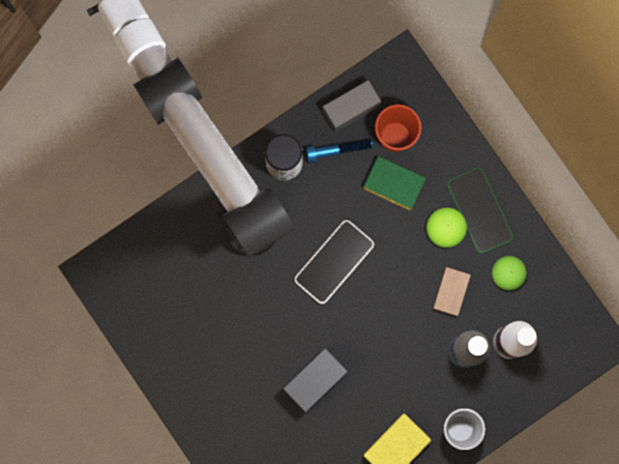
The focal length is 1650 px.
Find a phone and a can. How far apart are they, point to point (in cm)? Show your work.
Phone: at (480, 210), depth ≈ 299.7 cm
Can: at (283, 157), depth ≈ 289.1 cm
Gap in the image plane ≈ 36.7 cm
Depth gap = 299.7 - 289.1 = 10.6 cm
Straight-line distance = sqrt(gap in the image plane^2 + depth gap^2) = sqrt(36.7^2 + 10.6^2) = 38.2 cm
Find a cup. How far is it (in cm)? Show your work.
Position in the image: (397, 128)
Edge pixels: (375, 128), (420, 128)
Size in pixels = 420 - 375 = 45 px
Physical size ≈ 8.1 cm
Depth = focal length * physical size / size in pixels = 1650 * 8.1 / 45 = 297.0 cm
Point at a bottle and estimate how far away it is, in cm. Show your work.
Position in the image: (468, 349)
Edge pixels: (461, 334), (476, 364)
Size in pixels = sqrt((476 - 461)^2 + (364 - 334)^2) = 34 px
Physical size ≈ 5.8 cm
Depth = focal length * physical size / size in pixels = 1650 * 5.8 / 34 = 281.5 cm
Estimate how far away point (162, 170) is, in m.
3.94
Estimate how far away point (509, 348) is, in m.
2.83
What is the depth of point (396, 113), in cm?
296.2
